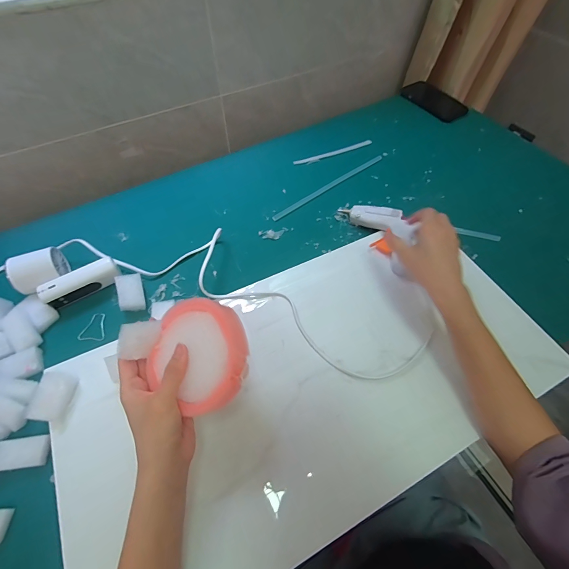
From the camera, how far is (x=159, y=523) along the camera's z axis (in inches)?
9.60

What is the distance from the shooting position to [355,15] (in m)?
0.655

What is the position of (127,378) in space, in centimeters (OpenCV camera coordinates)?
(-14.6, 8.7, 28.2)

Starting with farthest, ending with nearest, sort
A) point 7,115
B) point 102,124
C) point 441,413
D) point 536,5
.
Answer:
point 536,5 > point 102,124 > point 7,115 > point 441,413

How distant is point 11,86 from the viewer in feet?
1.563

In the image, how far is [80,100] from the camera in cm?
53.0

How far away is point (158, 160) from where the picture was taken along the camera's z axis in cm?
67.8

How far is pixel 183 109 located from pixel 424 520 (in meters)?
0.832

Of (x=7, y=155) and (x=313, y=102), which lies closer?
(x=7, y=155)

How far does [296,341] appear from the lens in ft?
1.293

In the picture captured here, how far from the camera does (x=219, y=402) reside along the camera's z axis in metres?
0.260

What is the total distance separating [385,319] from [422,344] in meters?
0.057

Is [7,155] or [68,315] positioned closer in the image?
[68,315]

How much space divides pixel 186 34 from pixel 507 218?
644mm

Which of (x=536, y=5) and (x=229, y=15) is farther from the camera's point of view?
(x=536, y=5)

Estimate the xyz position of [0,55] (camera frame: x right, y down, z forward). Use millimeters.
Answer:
(-416, -335, 444)

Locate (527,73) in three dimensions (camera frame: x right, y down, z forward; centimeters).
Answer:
(70.0, -60.7, 87.4)

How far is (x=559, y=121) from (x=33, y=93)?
51.43 inches

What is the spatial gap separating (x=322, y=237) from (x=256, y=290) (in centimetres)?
14.8

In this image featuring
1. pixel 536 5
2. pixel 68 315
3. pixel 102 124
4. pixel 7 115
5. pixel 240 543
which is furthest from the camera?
pixel 536 5

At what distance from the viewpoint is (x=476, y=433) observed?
338mm

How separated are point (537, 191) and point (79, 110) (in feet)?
2.730

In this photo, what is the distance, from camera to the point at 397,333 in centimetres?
40.5
